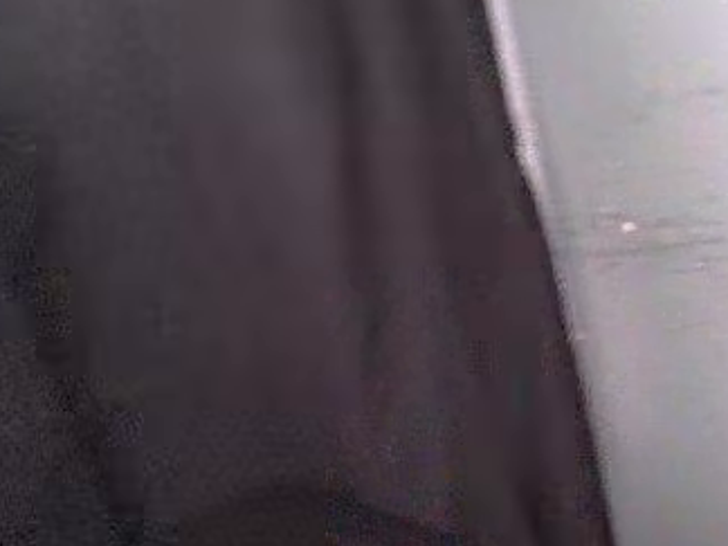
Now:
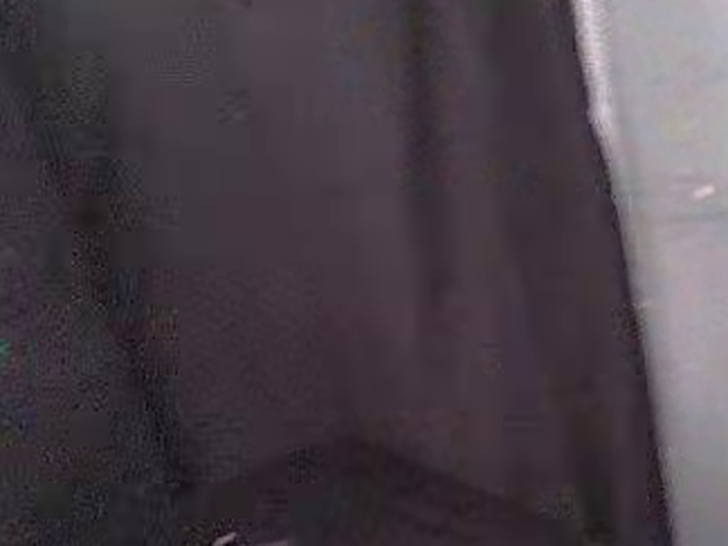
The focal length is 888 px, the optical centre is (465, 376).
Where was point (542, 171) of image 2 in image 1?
[473, 212]
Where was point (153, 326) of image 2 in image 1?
[93, 376]
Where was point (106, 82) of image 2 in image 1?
[39, 137]
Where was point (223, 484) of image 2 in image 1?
[168, 530]
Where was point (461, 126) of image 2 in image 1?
[392, 171]
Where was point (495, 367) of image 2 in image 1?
[435, 403]
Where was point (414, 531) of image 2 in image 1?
out of view
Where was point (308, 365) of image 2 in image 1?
[250, 408]
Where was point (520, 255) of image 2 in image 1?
[455, 293]
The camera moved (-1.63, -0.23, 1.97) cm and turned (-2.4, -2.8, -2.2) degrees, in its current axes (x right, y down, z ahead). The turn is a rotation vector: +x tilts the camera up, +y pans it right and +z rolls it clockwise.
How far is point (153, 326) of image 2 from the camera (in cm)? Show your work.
Same point in image 1: (93, 376)
Lens distortion: small
With the camera's turn undone = (93, 376) rotated by (2.4, 2.8, 2.2) degrees = (144, 326)
Parallax in x = 144 - 153 = -9 px, too small to triangulate
Depth ≈ 79.0 cm
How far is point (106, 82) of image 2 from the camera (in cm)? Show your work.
Same point in image 1: (39, 137)
Lens distortion: small
With the camera's turn undone = (39, 137) rotated by (2.4, 2.8, 2.2) degrees = (96, 87)
Parallax in x = 96 - 106 = -10 px
Pixels from centre = 96 - 465 = -369 px
Depth = (focal length · move right - pixels from centre · move ahead) / parallax = (888 · (-1.63) - (-369) · 1.97) / (-10) = (-1447.44 - (-726.93)) / (-10) = -720.51 / (-10) = 72.1 cm
